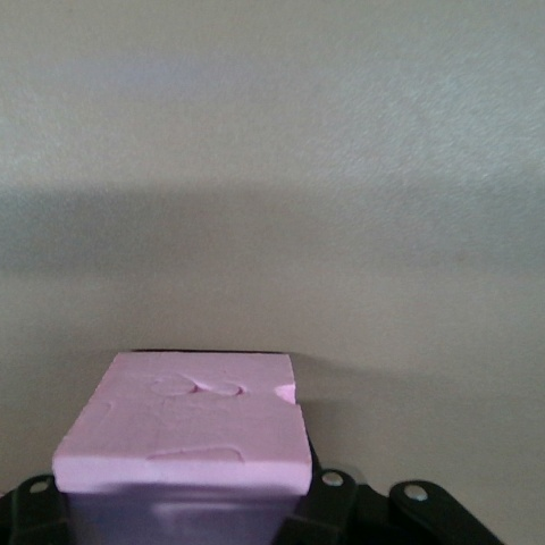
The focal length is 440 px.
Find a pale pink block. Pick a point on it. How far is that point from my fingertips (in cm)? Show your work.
Where the fingertips would meet: at (200, 434), depth ≈ 16.4 cm
Pale pink block: at (175, 422), depth ≈ 11.2 cm
Ahead = object depth - fingertip depth = 11.2 - 16.4 = -5.2 cm
Right of the fingertips ≈ -0.3 cm
Down from the fingertips ≈ -2.2 cm
Straight-line distance = √(ahead² + right² + down²) = √((-5.2)² + (-0.3)² + (-2.2)²) = 5.7 cm
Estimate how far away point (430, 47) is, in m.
0.136
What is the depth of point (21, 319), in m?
0.166
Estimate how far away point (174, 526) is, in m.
0.102
